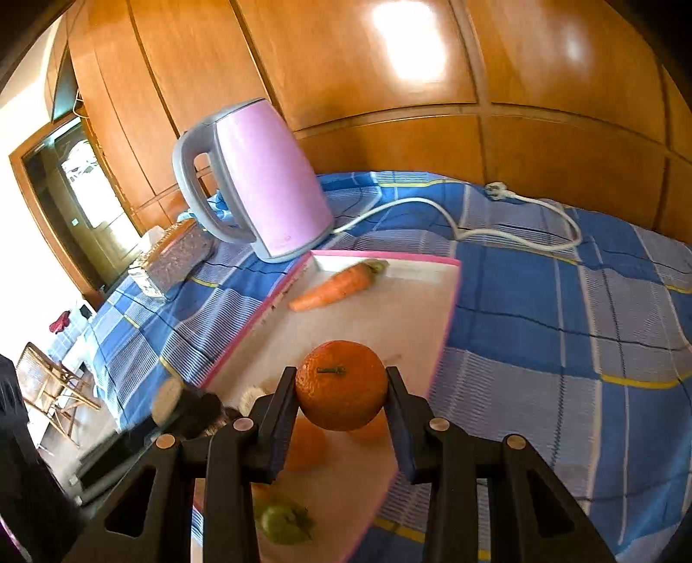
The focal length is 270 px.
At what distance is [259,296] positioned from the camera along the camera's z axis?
354 millimetres

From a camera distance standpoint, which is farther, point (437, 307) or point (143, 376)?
point (143, 376)

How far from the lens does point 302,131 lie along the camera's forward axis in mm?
462

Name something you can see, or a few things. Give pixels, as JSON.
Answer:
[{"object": "wood-panelled wall", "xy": [389, 65]}]

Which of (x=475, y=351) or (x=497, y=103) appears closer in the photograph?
(x=475, y=351)

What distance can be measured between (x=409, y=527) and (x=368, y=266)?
0.245 m

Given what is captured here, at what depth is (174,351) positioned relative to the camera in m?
0.315

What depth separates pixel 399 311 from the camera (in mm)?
259

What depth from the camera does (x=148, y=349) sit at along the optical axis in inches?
14.21

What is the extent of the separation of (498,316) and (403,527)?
20.1 centimetres

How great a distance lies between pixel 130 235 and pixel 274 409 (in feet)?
13.831

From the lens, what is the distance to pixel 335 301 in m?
0.290

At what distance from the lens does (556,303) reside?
0.210 meters

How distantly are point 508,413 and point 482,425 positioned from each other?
24mm

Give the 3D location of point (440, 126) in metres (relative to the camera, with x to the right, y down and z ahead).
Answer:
(0.166, -0.290, 0.347)

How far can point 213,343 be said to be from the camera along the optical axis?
11.78 inches

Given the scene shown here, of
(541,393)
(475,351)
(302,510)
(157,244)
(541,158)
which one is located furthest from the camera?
(157,244)

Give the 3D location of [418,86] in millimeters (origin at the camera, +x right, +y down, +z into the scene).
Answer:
(125, -346, 309)
